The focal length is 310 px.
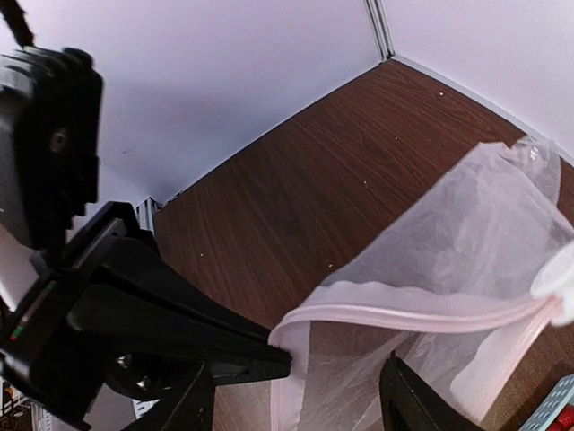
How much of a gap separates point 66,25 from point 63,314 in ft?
1.97

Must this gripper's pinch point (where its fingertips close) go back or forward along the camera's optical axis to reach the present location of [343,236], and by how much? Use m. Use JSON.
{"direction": "forward", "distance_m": 0.357}

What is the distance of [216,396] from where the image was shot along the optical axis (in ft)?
1.23

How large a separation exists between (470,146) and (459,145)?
0.02 metres

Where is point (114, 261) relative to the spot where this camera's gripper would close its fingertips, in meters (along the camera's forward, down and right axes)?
(0.009, -0.036, -0.069)

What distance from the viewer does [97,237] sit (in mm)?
119

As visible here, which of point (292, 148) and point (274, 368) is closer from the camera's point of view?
point (274, 368)

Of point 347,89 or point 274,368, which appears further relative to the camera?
point 347,89

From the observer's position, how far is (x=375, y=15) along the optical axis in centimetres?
61.8

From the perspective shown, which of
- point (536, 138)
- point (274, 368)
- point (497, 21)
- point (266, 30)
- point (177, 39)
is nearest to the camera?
point (274, 368)

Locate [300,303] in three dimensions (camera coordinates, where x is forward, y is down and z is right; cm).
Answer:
(41.4, 12.6, 1.3)

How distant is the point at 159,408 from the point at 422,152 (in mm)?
510

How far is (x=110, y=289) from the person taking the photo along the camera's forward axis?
0.304 feet

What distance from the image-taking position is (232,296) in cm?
46.4

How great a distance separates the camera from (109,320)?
0.08m

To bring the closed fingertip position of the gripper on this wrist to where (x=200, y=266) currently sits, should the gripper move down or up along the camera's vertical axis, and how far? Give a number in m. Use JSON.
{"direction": "down", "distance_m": 0.040}

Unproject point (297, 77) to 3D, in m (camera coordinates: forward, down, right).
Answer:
(0.665, -0.318, 0.014)

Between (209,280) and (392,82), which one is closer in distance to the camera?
(209,280)

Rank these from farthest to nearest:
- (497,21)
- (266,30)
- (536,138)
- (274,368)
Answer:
(266,30), (536,138), (497,21), (274,368)

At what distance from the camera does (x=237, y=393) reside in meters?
0.37

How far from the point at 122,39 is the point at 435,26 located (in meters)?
0.62

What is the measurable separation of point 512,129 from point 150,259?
1.863 feet

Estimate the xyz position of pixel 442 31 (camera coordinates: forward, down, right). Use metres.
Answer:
(0.482, -0.363, 0.302)

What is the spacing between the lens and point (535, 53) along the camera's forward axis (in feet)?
1.04

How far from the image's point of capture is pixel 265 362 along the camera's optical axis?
0.10m

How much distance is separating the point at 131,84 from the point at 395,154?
0.53 m

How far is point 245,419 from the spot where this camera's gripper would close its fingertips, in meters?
0.34
